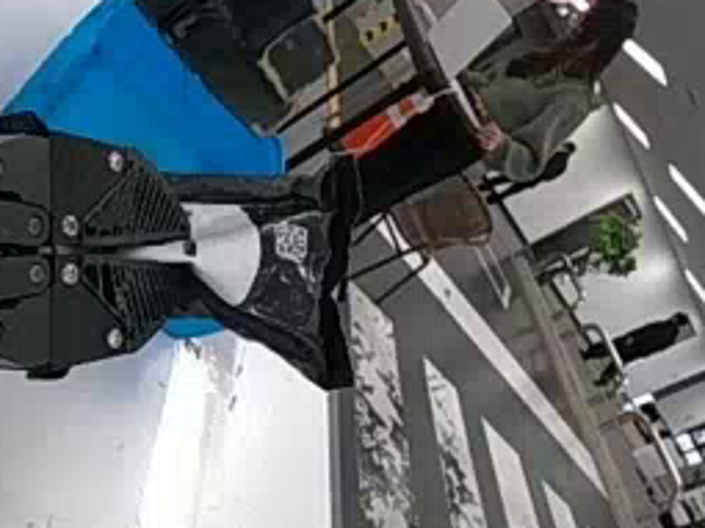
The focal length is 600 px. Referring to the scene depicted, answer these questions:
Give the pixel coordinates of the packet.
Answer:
[294,280]

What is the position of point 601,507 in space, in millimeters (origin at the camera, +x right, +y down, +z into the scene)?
(2326, 2272, 5549)

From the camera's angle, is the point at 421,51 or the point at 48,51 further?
the point at 421,51

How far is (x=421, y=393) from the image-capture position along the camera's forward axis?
3052mm

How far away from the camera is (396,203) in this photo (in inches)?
83.14

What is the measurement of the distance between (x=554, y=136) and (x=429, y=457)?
153.6 cm

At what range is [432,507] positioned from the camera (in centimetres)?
253.8

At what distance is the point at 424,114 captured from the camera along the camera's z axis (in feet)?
6.78

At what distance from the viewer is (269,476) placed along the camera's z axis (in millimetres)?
511

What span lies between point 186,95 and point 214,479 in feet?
1.27

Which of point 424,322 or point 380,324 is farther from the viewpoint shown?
point 424,322

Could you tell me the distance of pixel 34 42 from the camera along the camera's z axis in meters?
0.52

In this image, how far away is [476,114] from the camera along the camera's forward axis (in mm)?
2006

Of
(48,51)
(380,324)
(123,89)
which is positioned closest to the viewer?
(48,51)

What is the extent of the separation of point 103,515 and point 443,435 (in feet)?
9.27

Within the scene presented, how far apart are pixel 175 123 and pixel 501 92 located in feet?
5.60

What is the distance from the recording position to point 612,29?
201.3 cm

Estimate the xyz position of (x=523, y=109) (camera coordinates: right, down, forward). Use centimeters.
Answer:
(60.8, -54.9, 208.3)
